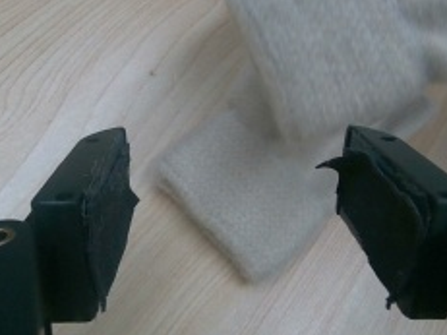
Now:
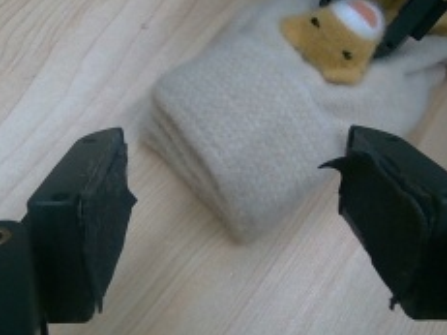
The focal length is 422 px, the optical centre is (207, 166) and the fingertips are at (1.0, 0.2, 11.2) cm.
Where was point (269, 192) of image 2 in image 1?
[274, 234]
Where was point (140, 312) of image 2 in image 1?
out of view
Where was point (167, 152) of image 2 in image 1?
[179, 196]
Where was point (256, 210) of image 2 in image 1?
[260, 250]
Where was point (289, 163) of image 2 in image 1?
[292, 208]
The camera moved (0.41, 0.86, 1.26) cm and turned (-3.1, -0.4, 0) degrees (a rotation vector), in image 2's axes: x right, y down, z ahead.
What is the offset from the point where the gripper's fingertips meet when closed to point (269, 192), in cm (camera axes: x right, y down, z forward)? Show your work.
Same point in image 1: (274, 234)
Lens distortion: small
With the camera's turn undone = (274, 234) rotated by (3.1, 0.4, 0) degrees = (277, 211)
Parallax in y = 211 - 192 = 19 px
Pixels from centre = 211 - 166 = 45 px
Depth = (focal length * move down - pixels from centre * move ahead) / parallax = (422 * 0.86 - 45 * 1.26) / 19 = (362.92 - 56.7) / 19 = 306.22 / 19 = 16.1 cm
Right of the camera = (x - centre x) * depth / focal length = (269 - 207) * 16.1 / 422 = 2.4 cm
Down from the camera = (y - centre y) * depth / focal length = (192 - 166) * 16.1 / 422 = 1.0 cm
Offset = (right, down, depth) - fingertips = (2.4, 1.0, 16.1) - (1.0, 0.2, 11.2) = (1.4, 0.8, 4.9) cm
Is that point where the fingertips would close? no
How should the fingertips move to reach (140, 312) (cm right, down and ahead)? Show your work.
Same point in image 1: out of view, so can't triangulate
Depth by eye ~ 16.7 cm
Right of the camera = (x - centre x) * depth / focal length = (140 - 207) * 16.7 / 422 = -2.7 cm
Down from the camera = (y - centre y) * depth / focal length = (312 - 166) * 16.7 / 422 = 5.8 cm
Offset = (right, down, depth) - fingertips = (-2.7, 5.8, 16.7) - (1.0, 0.2, 11.2) = (-3.7, 5.6, 5.5) cm
Is that point where the fingertips would close? no
